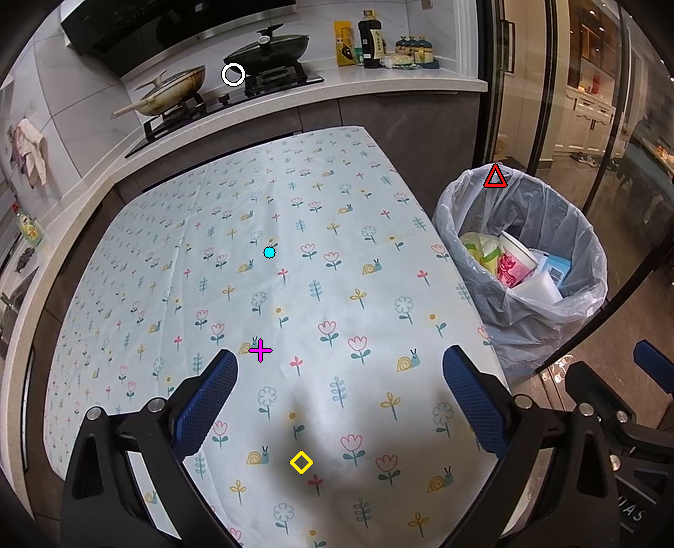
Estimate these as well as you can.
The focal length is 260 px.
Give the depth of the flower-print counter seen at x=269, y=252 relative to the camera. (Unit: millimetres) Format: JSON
{"result_mm": 285}
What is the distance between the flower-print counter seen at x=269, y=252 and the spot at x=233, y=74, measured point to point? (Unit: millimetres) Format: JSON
{"result_mm": 1165}
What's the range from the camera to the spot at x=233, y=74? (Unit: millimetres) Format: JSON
{"result_mm": 880}
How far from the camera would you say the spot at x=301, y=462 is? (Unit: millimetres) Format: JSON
{"result_mm": 150}
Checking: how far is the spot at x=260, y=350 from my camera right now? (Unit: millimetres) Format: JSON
{"result_mm": 213}
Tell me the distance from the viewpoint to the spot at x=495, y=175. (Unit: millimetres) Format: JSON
{"result_mm": 319}
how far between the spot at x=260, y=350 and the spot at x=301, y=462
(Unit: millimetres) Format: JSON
{"result_mm": 102}
